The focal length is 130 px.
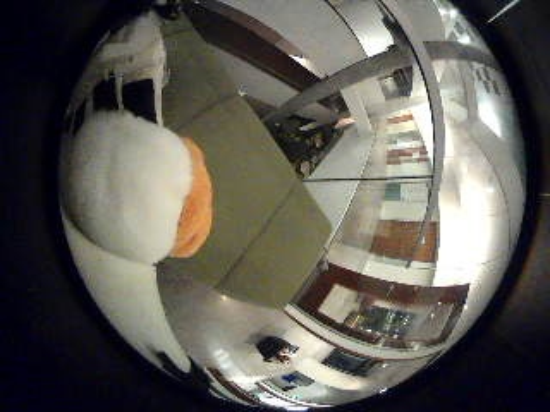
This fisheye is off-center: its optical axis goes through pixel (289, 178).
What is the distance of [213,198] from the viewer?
45.4 cm

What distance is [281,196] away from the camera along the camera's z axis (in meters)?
0.68

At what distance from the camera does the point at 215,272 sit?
0.42 m

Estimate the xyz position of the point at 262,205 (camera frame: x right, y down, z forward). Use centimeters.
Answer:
(-14.5, 14.1, 60.0)

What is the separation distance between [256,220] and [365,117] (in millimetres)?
5290

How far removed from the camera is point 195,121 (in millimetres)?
409

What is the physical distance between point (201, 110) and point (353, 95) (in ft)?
16.70

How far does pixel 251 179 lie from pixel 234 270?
1.428 ft

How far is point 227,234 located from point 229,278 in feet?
0.76

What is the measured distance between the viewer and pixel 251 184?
22.45 inches

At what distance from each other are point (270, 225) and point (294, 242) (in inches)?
8.65

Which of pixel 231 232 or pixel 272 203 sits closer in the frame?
pixel 231 232

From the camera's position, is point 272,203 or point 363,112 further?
point 363,112

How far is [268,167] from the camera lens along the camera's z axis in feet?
2.08

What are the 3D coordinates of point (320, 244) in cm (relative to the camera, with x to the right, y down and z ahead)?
(21.1, 52.1, 89.3)

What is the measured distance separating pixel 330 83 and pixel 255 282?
16.941 feet

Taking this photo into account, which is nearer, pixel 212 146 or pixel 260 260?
pixel 212 146

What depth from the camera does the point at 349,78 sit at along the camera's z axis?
3.36 m

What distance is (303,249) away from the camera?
0.77 m

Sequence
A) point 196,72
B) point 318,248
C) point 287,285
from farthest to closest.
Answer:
point 318,248
point 287,285
point 196,72

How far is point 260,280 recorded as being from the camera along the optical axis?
0.55 meters

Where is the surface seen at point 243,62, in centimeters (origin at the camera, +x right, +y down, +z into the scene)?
(-149.8, -342.6, 295.7)

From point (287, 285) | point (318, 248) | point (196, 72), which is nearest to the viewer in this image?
point (196, 72)
